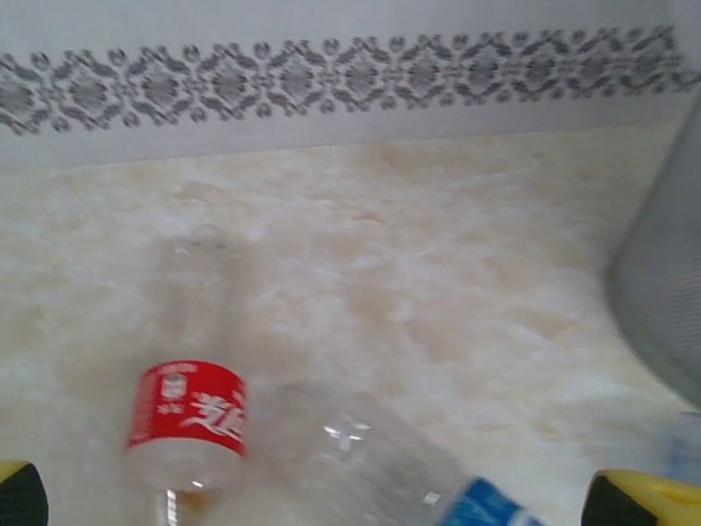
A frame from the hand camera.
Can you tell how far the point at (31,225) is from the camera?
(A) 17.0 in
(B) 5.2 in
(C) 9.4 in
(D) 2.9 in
A
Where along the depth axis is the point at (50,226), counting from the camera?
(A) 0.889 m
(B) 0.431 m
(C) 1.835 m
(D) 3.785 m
B
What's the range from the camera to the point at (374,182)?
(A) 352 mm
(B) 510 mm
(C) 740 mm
B
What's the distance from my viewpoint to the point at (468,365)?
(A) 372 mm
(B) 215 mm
A
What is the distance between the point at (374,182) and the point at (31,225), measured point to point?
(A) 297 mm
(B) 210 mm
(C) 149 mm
A
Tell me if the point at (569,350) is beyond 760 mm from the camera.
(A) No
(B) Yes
A
